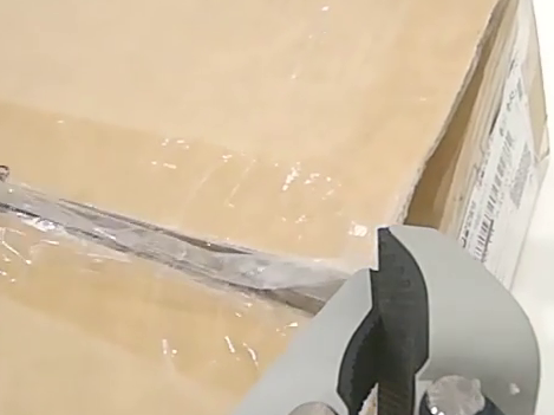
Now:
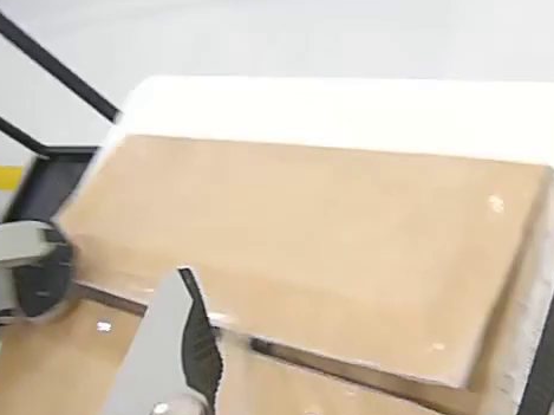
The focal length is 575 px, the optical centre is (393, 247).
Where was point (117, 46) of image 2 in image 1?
out of view
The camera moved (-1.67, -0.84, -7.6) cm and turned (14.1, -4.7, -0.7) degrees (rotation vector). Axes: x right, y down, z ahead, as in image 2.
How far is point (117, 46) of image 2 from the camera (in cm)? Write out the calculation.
In image 1: out of view, so can't triangulate
Depth ≈ 200.5 cm
